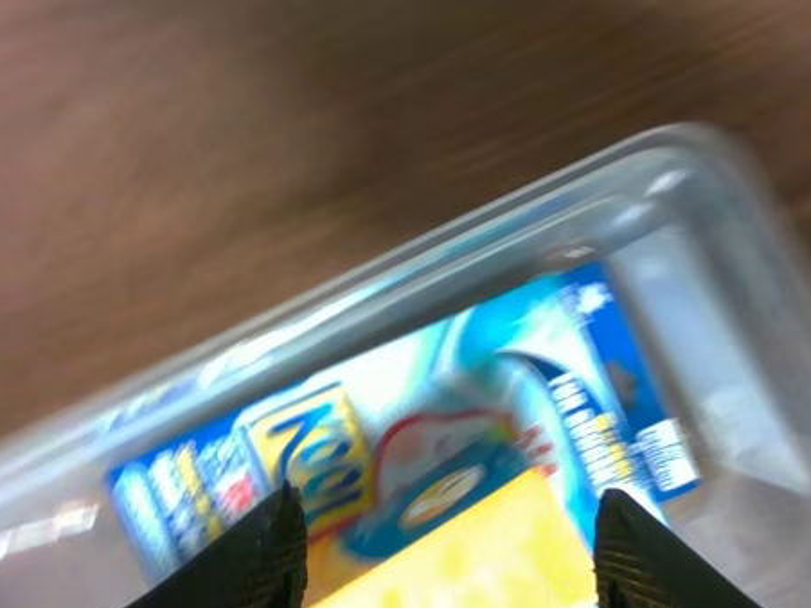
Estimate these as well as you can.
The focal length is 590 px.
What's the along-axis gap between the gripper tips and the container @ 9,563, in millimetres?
about 97 millimetres
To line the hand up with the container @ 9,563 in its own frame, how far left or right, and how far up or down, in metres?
left: 0.177 metres, then down: 0.114 metres
